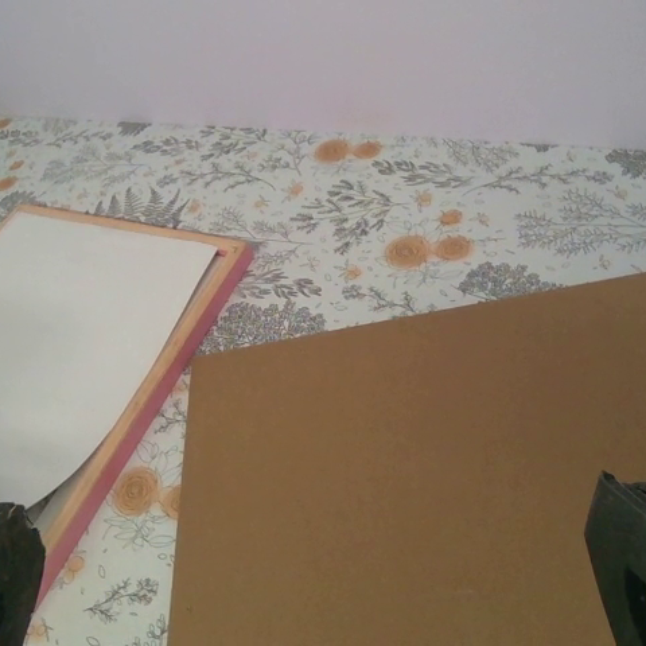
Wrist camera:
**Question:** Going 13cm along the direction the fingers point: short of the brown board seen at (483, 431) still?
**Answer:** yes

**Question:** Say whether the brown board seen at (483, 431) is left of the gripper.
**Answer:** no

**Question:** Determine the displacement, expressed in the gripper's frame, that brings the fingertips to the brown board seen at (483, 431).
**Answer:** right by 11.7cm; down by 16.5cm; forward by 26.4cm

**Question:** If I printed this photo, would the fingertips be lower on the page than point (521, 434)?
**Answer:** yes

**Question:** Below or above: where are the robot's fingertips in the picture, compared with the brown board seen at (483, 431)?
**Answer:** below

